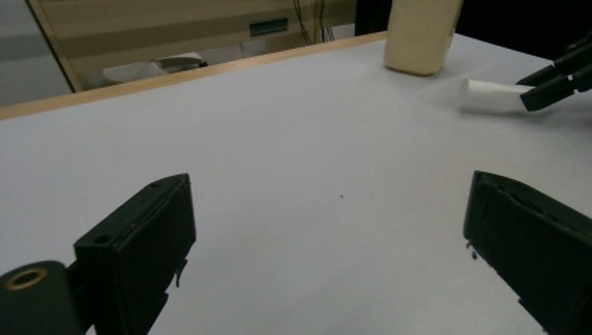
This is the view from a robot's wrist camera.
Okay, the point at x=453, y=53 versus the point at x=427, y=92: which one's closer to the camera? Reply in plain English.
=> The point at x=427, y=92 is nearer the lens.
Looking at this photo, what's the depth of the point at x=338, y=143 in metres? Reply in plain English.
=> Its depth is about 0.305 metres.
farther from camera: the point at x=497, y=155 or the point at x=386, y=293? Reply in plain English.
=> Looks like the point at x=497, y=155.
Estimate the camera's range to the point at x=159, y=154. Measure in metres. Reply in plain English.
=> The point at x=159, y=154 sits about 0.292 metres away.
